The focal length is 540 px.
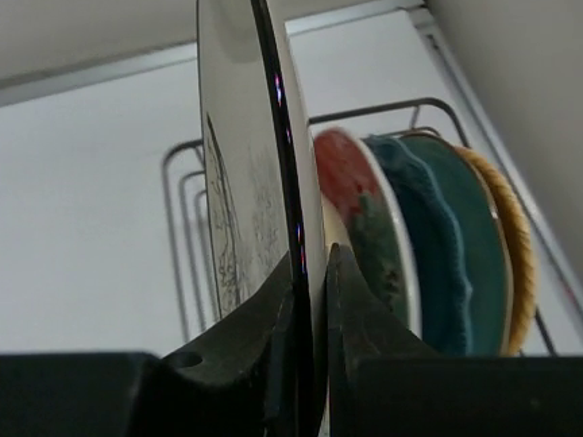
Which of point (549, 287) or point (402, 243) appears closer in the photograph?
point (402, 243)

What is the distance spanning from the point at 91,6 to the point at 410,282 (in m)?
0.453

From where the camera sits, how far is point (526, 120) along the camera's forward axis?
555 mm

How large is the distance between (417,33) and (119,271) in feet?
1.405

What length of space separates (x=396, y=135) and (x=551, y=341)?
275 mm

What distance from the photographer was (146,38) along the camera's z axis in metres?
0.609

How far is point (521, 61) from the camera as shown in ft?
1.748

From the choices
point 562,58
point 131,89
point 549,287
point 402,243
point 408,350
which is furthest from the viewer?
point 131,89

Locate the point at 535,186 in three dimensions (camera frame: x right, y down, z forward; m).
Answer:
(0.272, -0.035, 0.574)

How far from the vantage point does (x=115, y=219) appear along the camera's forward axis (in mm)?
530

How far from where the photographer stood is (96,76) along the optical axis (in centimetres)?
59.7

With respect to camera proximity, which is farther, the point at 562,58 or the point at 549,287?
the point at 549,287

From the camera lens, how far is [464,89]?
603 mm

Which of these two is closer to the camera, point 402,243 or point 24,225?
point 402,243

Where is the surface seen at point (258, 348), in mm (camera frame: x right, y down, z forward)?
(-5, 19, 79)

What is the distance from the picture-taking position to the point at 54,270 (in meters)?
0.511

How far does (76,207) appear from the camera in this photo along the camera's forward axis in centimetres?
53.5

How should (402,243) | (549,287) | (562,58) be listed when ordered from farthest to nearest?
(549,287) > (562,58) > (402,243)

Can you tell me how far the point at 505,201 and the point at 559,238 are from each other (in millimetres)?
261

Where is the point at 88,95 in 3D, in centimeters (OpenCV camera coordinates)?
(-21.6, -13.3, 58.2)

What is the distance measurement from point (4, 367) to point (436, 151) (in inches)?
13.17

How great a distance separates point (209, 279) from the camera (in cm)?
50.8

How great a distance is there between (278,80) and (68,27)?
1.777 ft
